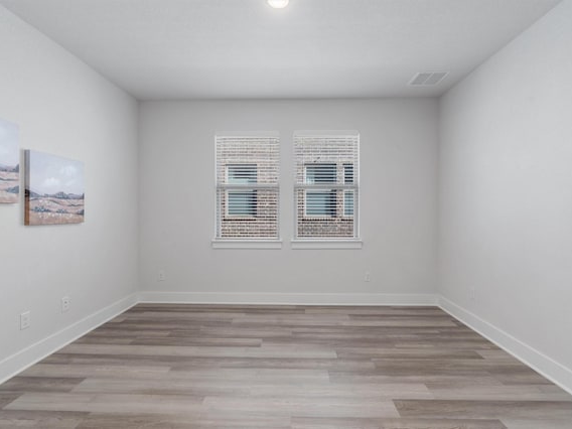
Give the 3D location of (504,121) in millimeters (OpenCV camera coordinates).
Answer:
(1993, -851, 3351)

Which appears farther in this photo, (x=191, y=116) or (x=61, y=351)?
(x=191, y=116)

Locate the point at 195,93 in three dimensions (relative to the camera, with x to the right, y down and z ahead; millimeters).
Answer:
(-1135, -1529, 4654)

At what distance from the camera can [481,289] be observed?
12.3 ft

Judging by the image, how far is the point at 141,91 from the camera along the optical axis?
15.1 feet

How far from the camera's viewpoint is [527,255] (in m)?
3.01

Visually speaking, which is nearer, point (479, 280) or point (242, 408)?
point (242, 408)

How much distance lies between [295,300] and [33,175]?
128 inches

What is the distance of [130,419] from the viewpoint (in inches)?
85.7

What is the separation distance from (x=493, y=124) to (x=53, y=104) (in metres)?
4.05

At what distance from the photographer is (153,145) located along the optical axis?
5.02 meters

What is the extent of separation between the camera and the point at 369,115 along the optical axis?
4889mm

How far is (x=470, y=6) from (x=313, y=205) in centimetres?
291

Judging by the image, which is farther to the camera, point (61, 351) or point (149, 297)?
point (149, 297)

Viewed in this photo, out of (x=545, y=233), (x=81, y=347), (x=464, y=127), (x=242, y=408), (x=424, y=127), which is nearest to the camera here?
(x=242, y=408)

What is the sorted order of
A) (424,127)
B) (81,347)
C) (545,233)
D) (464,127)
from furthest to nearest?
(424,127)
(464,127)
(81,347)
(545,233)

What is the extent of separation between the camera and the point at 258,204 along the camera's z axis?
5.05 meters

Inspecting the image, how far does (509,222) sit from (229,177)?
11.0ft

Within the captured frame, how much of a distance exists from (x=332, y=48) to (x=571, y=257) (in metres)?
2.53

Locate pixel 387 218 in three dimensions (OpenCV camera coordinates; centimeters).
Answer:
(135, 5, 489)

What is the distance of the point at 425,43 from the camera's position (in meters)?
3.28

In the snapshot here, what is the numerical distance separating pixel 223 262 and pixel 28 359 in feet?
7.91

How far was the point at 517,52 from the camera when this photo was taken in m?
3.16
